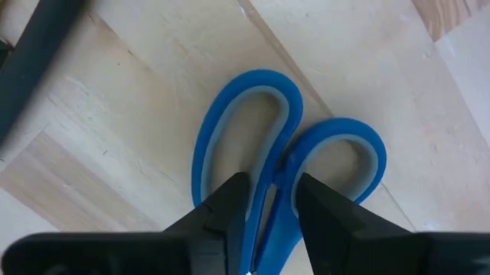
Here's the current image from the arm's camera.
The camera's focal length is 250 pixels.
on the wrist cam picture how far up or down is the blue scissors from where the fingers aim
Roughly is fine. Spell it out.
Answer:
Up: four centimetres.
